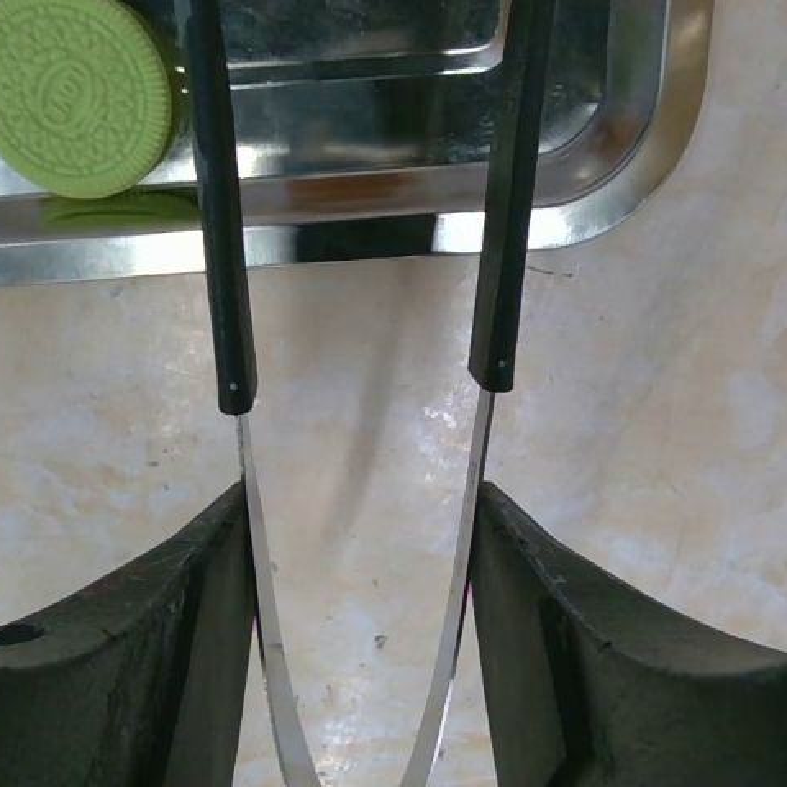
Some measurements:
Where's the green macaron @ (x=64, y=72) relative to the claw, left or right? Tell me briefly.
From what I can see, left.
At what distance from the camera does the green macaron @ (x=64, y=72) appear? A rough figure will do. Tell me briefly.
The green macaron @ (x=64, y=72) sits about 153mm away.
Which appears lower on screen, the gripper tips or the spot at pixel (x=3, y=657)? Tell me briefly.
In the shot, the spot at pixel (x=3, y=657) appears lower than the gripper tips.
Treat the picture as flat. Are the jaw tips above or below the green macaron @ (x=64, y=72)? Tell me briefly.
In the picture, the jaw tips are below the green macaron @ (x=64, y=72).
